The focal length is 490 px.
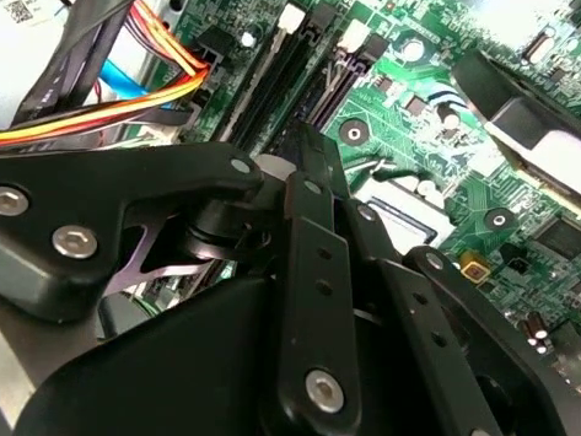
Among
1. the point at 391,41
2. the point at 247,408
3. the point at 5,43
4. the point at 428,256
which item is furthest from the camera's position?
the point at 5,43

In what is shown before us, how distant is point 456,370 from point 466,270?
0.150 metres

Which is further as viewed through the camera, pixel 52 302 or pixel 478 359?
pixel 478 359

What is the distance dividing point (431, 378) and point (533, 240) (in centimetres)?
16.7

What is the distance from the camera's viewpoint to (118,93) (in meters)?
0.156

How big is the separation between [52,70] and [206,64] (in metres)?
0.051

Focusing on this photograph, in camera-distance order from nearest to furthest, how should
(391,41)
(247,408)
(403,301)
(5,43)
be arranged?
(247,408), (403,301), (391,41), (5,43)

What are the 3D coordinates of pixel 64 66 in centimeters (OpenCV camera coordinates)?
(-6.2, -4.1, 12.8)

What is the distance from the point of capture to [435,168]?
0.202 m

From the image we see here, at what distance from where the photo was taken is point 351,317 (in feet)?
0.265

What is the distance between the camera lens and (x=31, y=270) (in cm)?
6.6

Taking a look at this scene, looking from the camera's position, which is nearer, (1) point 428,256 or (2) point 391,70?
(1) point 428,256

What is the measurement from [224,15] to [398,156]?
0.290 feet

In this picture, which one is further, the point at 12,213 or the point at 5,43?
the point at 5,43

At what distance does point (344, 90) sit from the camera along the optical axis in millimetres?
180

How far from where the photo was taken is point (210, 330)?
0.074 metres

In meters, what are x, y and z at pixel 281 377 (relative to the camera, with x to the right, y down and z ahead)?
(-0.001, 0.020, 0.063)

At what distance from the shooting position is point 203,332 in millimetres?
73

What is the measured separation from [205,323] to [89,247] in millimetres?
21

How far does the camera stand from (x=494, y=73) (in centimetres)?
12.9

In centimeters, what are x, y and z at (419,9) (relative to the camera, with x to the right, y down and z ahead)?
(4.5, -7.3, 16.7)

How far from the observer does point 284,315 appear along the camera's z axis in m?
0.074

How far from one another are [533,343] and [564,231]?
5.9 centimetres
